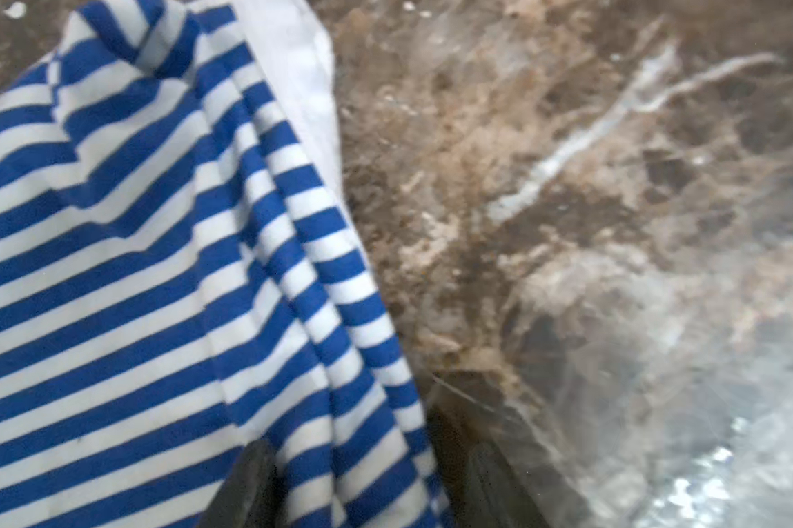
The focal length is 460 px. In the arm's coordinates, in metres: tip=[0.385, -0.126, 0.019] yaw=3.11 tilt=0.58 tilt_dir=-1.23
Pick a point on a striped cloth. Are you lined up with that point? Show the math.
Striped cloth: at (11, 348)
Going straight down, the gripper lands at: (372, 464)
Error right in the image ~ -0.086 m
Error up in the image ~ 0.019 m
Image right, in the arm's axes = (cos(yaw), sin(yaw)) = (cos(3.11), sin(3.11)) = (-1.000, 0.032)
Image up, in the arm's axes = (-sin(yaw), cos(yaw)) = (-0.032, -1.000)
Move = error right * image right + error up * image up = -0.086 * (-1.000, 0.032) + 0.019 * (-0.032, -1.000) = (0.085, -0.022) m
Goal = tip + move = (0.385, -0.126) + (0.085, -0.022) = (0.470, -0.148) m
Distance to move = sqrt(0.085**2 + (-0.022)**2) = 0.088 m
Lined up (within 0.02 m)? 0.088 >= 0.02, so no
